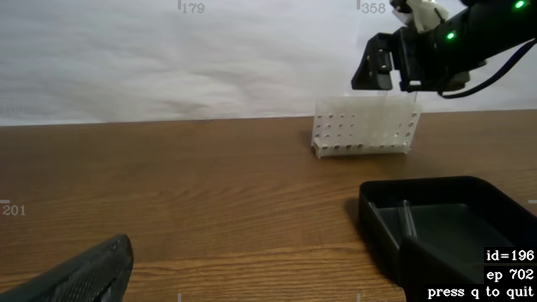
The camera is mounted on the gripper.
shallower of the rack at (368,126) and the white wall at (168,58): the rack
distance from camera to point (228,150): 50.7 cm
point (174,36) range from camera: 53.2 cm
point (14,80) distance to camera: 53.8 cm
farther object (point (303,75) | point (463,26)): point (303,75)
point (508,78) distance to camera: 67.7 cm
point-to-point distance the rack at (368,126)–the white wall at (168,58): 41.2 cm
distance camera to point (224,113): 62.9 cm
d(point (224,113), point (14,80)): 42.0 cm
